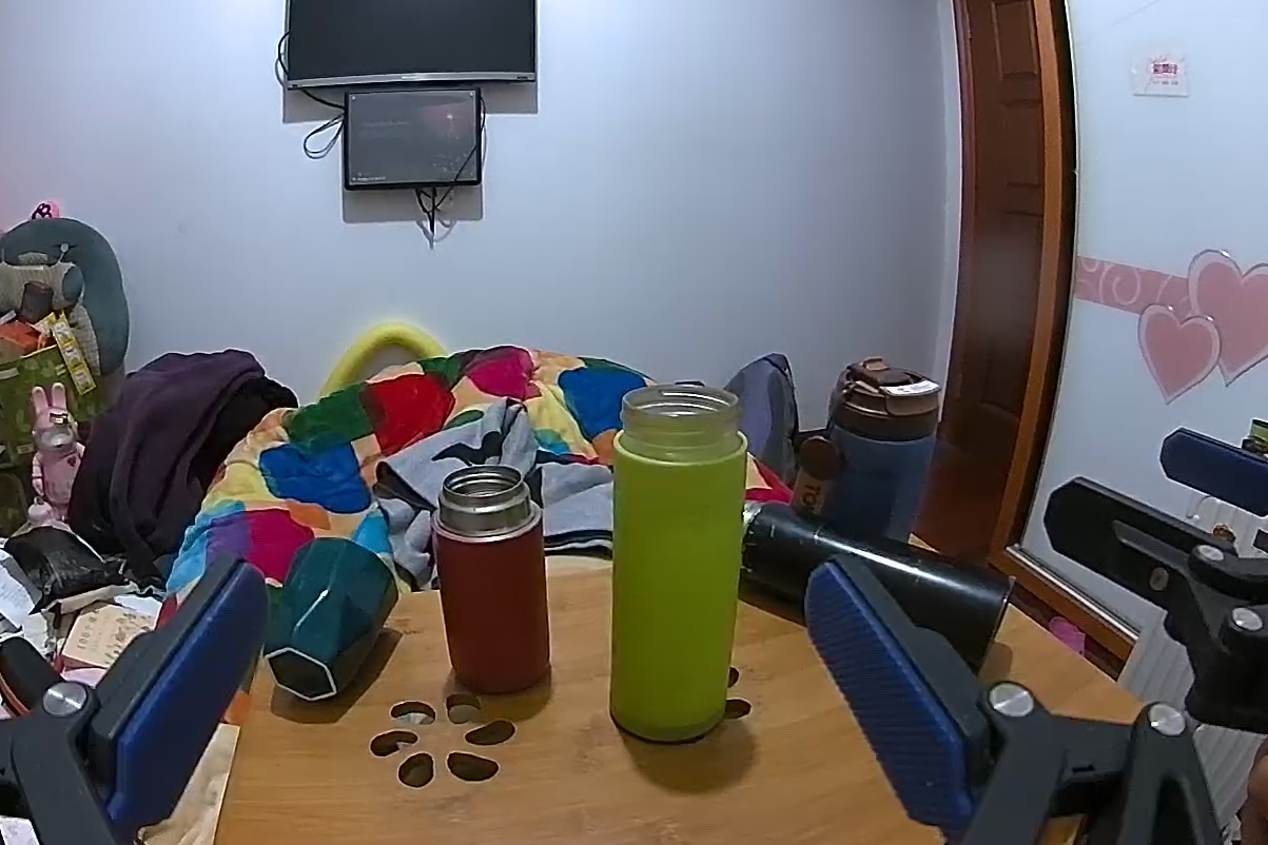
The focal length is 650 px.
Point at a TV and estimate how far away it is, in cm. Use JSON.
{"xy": [366, 13], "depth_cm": 165.5}
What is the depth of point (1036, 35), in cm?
159.8
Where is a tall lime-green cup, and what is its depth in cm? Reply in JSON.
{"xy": [676, 445], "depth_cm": 27.0}
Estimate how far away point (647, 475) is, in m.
0.272
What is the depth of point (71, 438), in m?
1.002
